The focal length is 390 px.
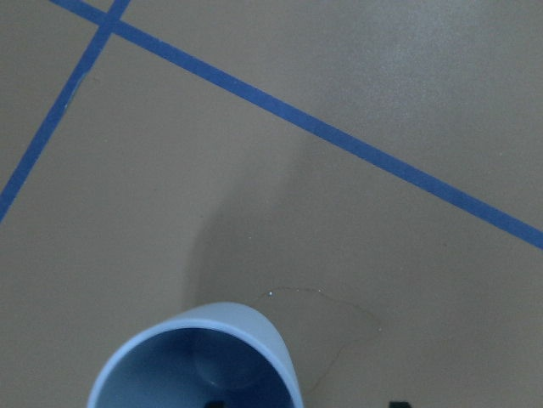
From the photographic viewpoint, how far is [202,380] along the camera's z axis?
220mm

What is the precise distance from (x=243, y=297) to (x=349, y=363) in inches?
3.01

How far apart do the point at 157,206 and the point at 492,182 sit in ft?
0.698

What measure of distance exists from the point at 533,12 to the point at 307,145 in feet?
0.560

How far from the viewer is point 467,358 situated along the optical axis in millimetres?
239

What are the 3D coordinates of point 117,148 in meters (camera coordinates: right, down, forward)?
(-0.100, -0.035, 0.255)

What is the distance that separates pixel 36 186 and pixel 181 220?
0.098m

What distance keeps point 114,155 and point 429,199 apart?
0.203 metres

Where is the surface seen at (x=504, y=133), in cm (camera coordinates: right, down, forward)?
(14.7, -4.3, 24.7)

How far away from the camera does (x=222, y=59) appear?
0.257 m

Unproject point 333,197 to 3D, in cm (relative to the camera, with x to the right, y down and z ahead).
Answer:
(3.9, -0.3, 24.8)

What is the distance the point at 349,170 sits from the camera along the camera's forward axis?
0.249 metres

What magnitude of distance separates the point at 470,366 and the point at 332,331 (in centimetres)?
8.6

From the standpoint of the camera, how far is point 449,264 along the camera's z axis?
243 mm

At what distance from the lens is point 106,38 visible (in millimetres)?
260

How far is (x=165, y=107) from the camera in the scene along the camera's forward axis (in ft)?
0.838

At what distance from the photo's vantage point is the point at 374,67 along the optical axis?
253mm

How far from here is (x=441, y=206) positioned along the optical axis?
0.806ft
